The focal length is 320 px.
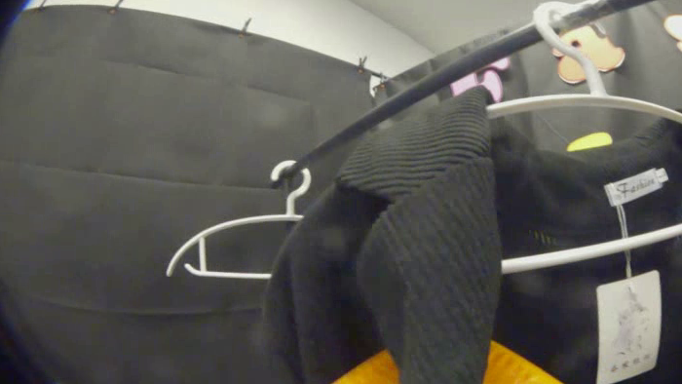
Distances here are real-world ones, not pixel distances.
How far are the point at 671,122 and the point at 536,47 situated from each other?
1.06m

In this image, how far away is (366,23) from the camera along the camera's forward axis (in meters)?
2.36

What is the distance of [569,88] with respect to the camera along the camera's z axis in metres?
0.76

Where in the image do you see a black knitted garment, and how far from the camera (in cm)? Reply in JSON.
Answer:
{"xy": [560, 235], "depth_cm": 15.5}

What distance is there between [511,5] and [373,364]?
3.04 metres

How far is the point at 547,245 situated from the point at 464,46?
1331 mm

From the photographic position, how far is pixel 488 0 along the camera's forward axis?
6.589ft

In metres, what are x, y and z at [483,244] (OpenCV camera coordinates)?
(0.044, 0.019, 0.088)

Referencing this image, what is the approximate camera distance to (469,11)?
2.23 metres

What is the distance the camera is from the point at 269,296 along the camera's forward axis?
158 mm

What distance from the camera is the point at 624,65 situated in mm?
584

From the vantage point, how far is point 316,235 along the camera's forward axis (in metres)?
0.15

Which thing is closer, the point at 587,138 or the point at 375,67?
the point at 587,138

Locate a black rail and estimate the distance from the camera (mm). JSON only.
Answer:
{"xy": [435, 81], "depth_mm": 264}

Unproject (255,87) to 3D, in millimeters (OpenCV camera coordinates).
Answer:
(-370, -464, 1175)

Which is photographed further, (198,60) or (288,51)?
(288,51)

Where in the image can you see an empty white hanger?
(231, 245)

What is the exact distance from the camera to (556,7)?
155 mm

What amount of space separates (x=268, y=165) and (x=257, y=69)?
0.50 meters

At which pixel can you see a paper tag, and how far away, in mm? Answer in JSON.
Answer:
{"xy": [627, 326], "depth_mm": 123}

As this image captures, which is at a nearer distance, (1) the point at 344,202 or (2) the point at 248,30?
(1) the point at 344,202
